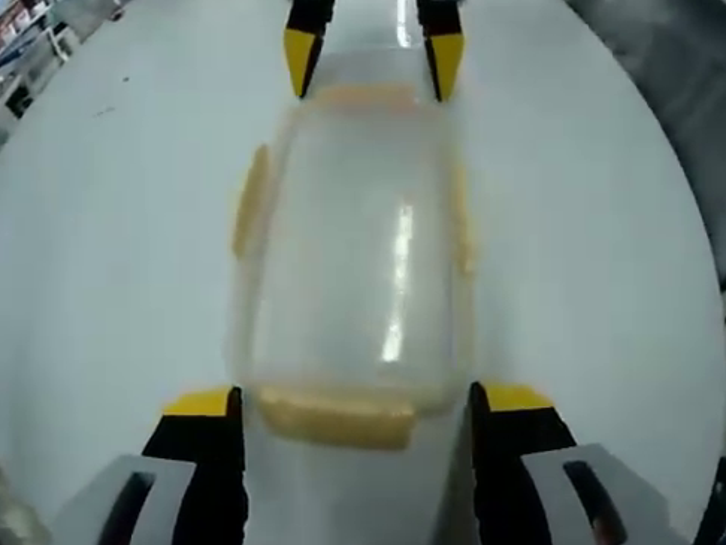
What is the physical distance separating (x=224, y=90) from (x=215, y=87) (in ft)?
0.049

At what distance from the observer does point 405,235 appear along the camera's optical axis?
155 mm

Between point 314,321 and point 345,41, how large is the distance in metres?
0.238

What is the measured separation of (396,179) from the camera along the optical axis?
0.166m

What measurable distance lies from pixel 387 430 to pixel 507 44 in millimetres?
311

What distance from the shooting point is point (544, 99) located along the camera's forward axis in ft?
0.600

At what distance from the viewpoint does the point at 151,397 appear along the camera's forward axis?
0.135m

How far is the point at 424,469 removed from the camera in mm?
117

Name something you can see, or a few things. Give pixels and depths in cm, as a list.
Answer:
- yellow latch (335,417): 12.8 cm
- white bench (97,268): 16.6 cm

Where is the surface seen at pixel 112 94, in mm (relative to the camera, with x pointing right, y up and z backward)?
(-314, 211, -255)

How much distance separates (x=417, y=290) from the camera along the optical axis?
5.70 inches

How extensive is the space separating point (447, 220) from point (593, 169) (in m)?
0.115

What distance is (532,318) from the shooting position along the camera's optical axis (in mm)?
135

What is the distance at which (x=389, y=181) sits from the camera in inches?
6.55

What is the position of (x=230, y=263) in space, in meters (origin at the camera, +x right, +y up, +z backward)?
(-0.070, 0.004, -0.157)

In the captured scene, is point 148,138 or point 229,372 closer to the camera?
point 229,372

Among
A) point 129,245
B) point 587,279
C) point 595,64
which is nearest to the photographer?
point 587,279
